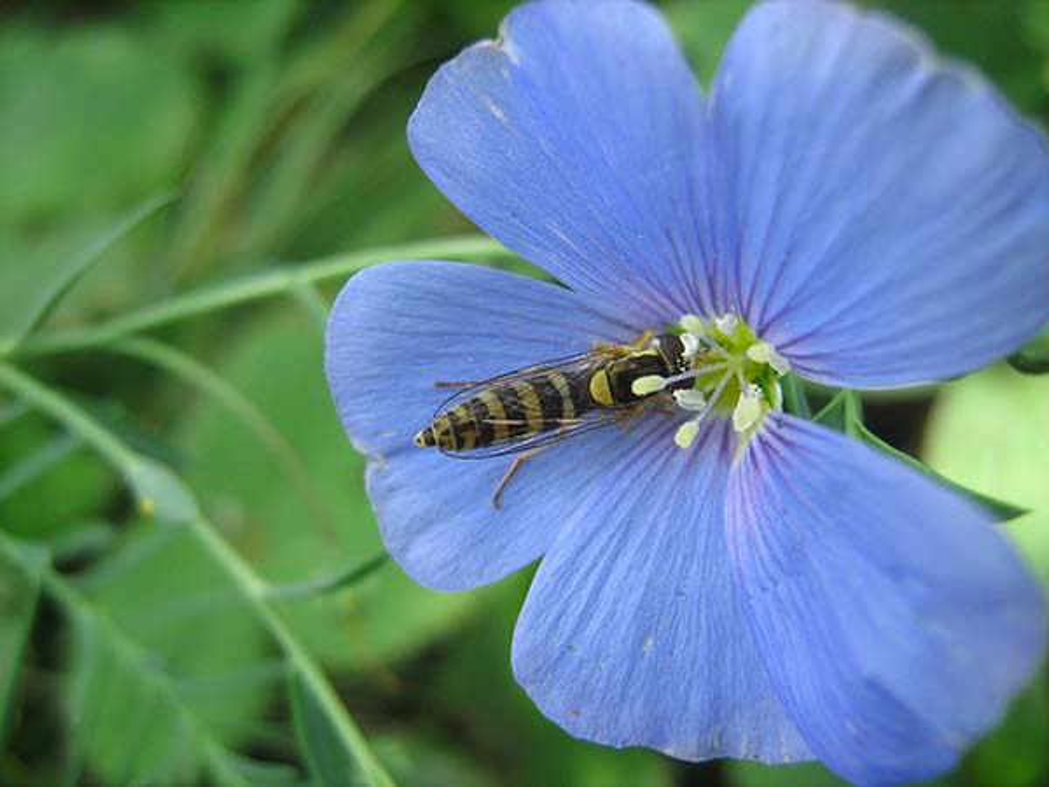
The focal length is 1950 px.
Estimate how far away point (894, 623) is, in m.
0.06
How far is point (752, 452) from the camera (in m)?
0.07
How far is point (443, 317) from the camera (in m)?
0.07
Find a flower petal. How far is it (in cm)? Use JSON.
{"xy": [653, 616], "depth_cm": 6.9}
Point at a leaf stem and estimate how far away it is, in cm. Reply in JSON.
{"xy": [254, 291], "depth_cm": 8.5}
